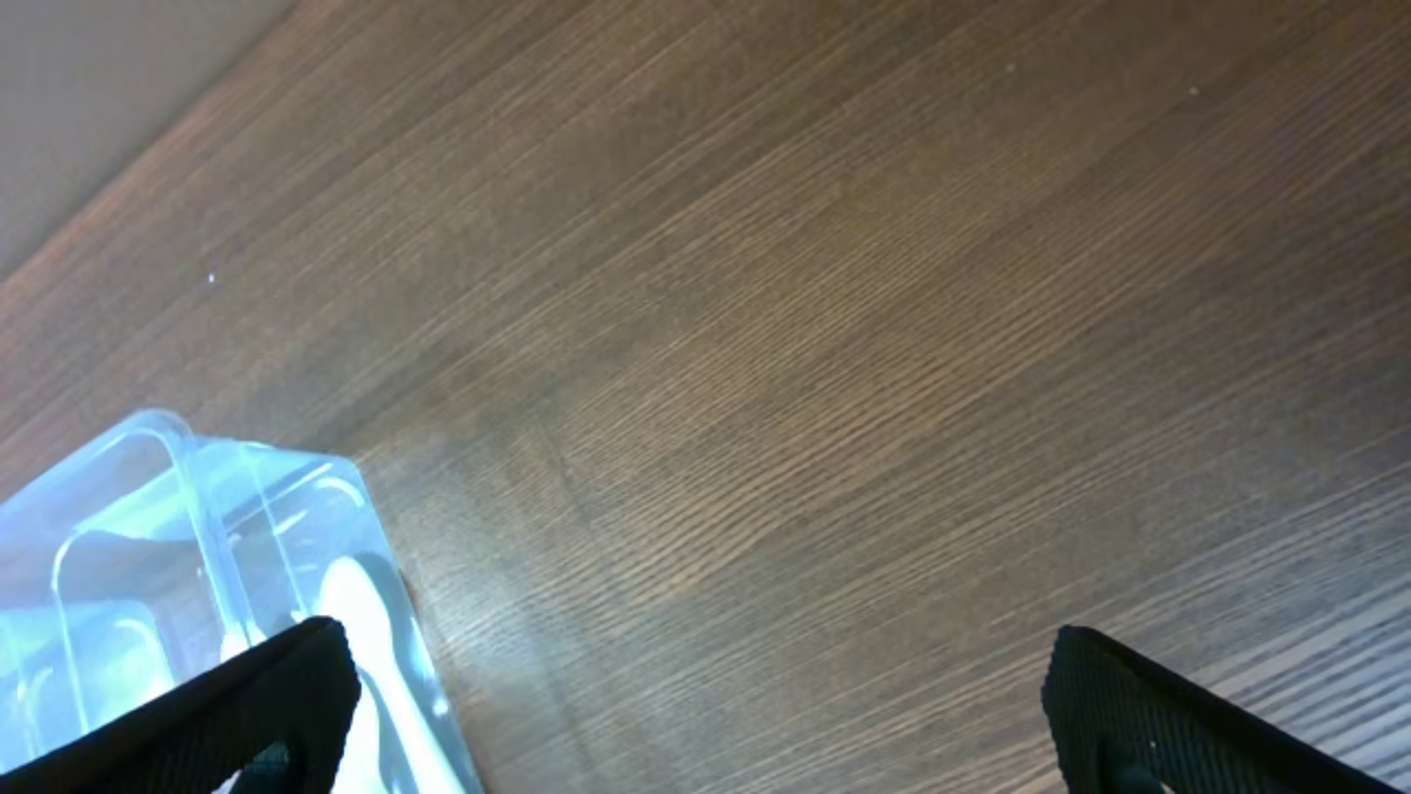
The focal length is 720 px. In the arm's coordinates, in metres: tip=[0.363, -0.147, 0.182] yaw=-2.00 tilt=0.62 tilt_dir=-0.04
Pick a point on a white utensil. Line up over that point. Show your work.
White utensil: at (349, 598)
Spot straight below the gripper: (828, 550)
Error right in the picture ≈ -0.219 m
Error up in the picture ≈ -0.029 m
Picture right, in the arm's axes = (cos(yaw), sin(yaw)) = (cos(-2.00), sin(-2.00)) = (-0.416, -0.909)
Picture up, in the arm's axes = (-sin(yaw), cos(yaw)) = (0.909, -0.416)
Move = error right × picture right + error up × picture up = -0.219 × (-0.416, -0.909) + (-0.029) × (0.909, -0.416) = (0.065, 0.211) m
Target = tip + move = (0.363, -0.147) + (0.065, 0.211) = (0.428, 0.064) m
Distance to move = √(0.065² + 0.211²) = 0.221 m
Lined up before moving (within 0.02 m)? 0.221 ≥ 0.02, so no
